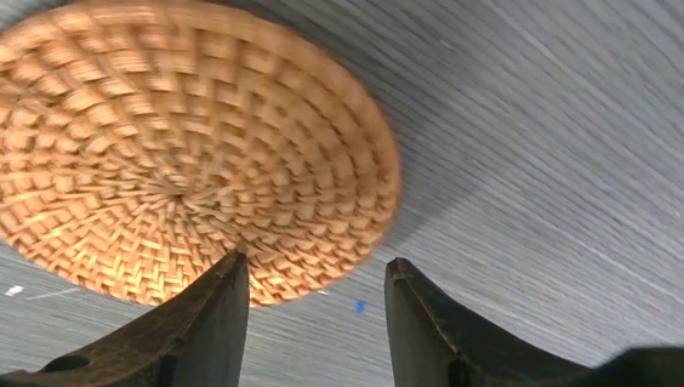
[request] The surface at (491, 260): more than 20 centimetres from the lens or not? True or false?
[reply] False.
[request] With the surface at (408, 0) as zero, what's the depth of the surface at (408, 272)? Roughly is fine. Don't use digits.
[reply] Two centimetres.
[request] Estimate the real-world distance between the surface at (408, 272) and the surface at (491, 260). Roughly is fine. Don't use digits.
[reply] Five centimetres.
[request] Which object has the greater depth, the surface at (58, 342) or the surface at (473, 26)?
[reply] The surface at (58, 342).
[request] What is the true 3D distance from the surface at (408, 0) to the surface at (58, 342)? Roughly is fine. Don't use digits.
[reply] Eighteen centimetres.
